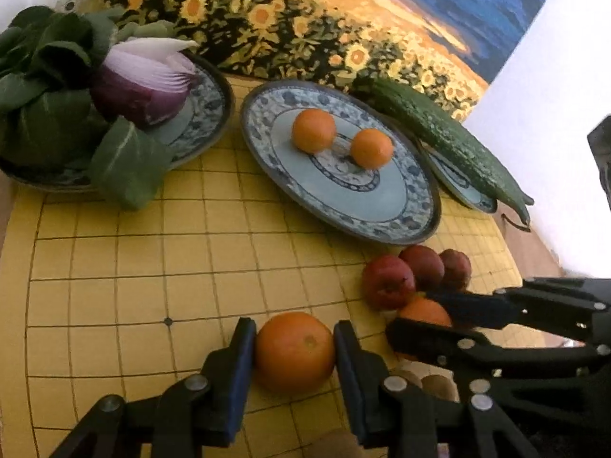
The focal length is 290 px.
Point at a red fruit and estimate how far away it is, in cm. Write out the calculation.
Location: (387, 277)
Edge pixels: (385, 255), (390, 309)
Size in pixels = √((390 - 385)² + (309 - 255)²) = 54 px
Real size ≈ 3.0 cm
Distance from the camera = focal length · real size / size in pixels = 290 · 3.0 / 54 = 16.1 cm
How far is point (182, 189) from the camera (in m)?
0.15
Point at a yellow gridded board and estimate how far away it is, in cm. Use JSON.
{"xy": [90, 281], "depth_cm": 11.1}
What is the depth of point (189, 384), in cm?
7.6
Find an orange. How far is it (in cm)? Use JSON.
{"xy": [294, 350], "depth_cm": 10.2}
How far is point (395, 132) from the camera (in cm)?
26.1
